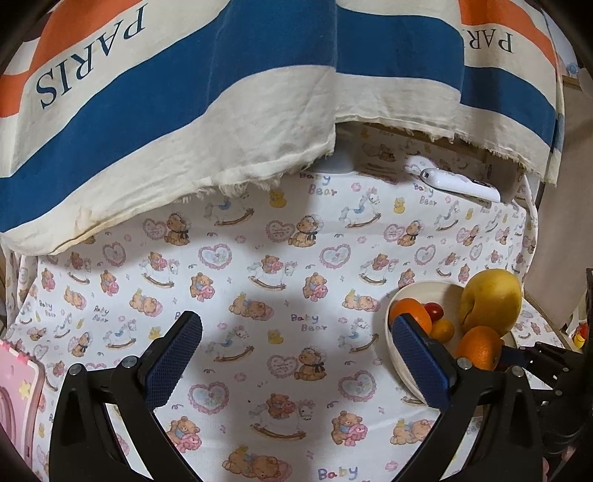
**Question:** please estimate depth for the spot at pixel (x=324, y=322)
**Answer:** About 9.5 in.

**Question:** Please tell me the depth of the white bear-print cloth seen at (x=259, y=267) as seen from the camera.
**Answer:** About 9.6 in.

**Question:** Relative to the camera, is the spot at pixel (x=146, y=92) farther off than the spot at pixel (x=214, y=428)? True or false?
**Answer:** False.

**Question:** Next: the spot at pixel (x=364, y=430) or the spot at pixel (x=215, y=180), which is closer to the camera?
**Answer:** The spot at pixel (x=215, y=180).

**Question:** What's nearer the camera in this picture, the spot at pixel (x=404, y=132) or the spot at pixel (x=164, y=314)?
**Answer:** The spot at pixel (x=164, y=314).

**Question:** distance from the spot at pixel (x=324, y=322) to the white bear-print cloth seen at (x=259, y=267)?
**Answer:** About 3.7 in.

